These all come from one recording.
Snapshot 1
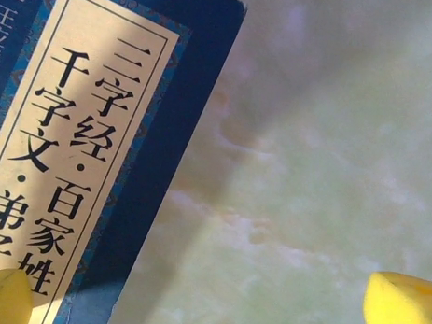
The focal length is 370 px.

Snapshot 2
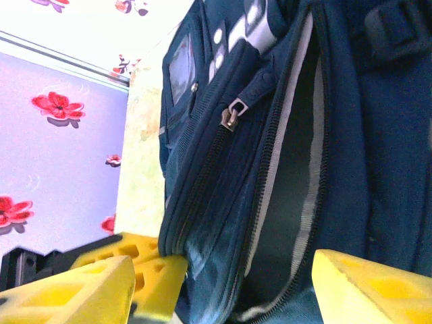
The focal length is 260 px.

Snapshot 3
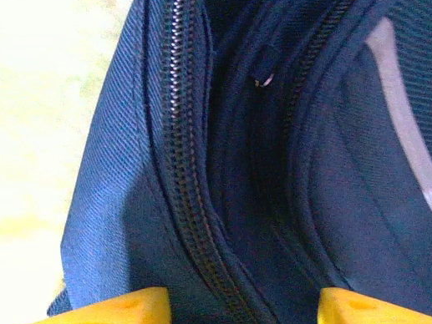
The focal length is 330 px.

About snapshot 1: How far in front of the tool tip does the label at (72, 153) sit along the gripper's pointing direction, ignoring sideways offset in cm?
approximately 1.9 centimeters
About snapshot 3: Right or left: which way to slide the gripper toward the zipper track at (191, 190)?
left
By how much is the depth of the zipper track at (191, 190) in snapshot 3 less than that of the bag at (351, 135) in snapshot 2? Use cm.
7.2 centimeters
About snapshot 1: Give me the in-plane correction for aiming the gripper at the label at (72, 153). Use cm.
left: 3.5 centimeters, then up: 2.3 centimeters
